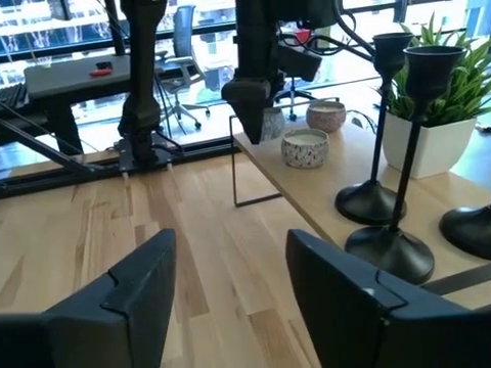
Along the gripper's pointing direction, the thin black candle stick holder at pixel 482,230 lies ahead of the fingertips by 15.6 centimeters.
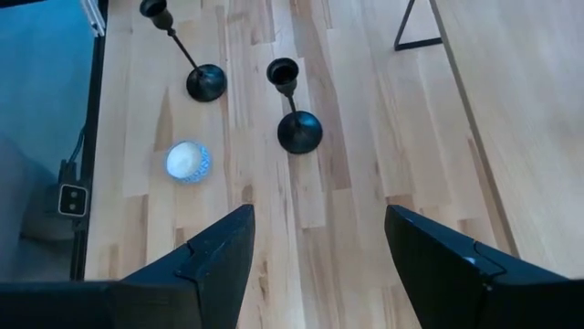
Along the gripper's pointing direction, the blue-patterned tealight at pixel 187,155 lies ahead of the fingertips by 31.8 centimeters.
